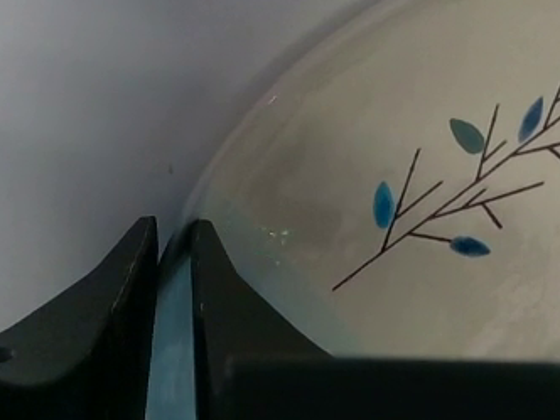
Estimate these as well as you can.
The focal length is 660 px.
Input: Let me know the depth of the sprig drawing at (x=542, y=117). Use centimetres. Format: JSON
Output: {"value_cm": 16.7}
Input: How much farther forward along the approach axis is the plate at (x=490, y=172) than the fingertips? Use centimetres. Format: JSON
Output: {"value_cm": 2.3}
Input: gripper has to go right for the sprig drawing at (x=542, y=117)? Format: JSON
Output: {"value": true}
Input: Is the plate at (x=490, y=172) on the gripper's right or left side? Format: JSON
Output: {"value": "right"}
